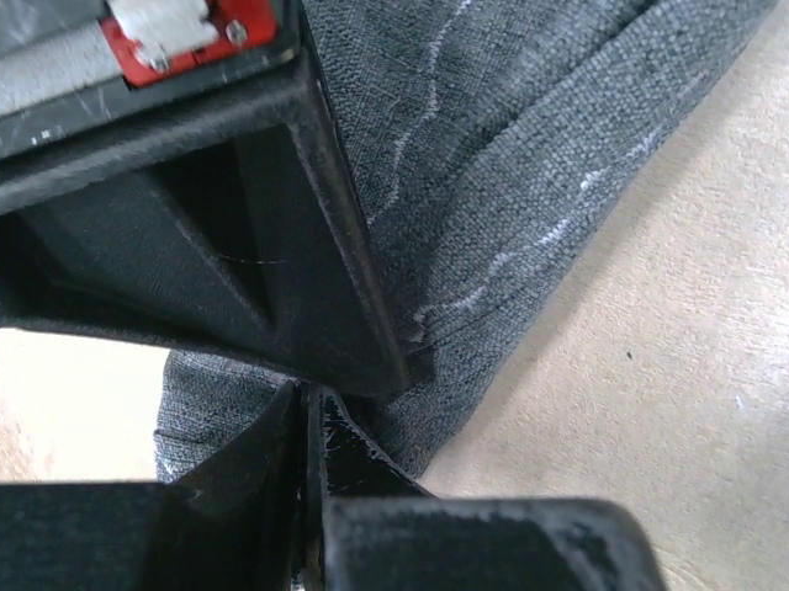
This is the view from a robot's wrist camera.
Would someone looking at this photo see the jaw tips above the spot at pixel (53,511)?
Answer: Yes.
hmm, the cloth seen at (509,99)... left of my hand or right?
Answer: right
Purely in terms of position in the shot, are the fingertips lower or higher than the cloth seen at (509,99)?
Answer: Lower.
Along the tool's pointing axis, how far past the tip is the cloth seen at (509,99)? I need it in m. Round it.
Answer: Roughly 0.02 metres.
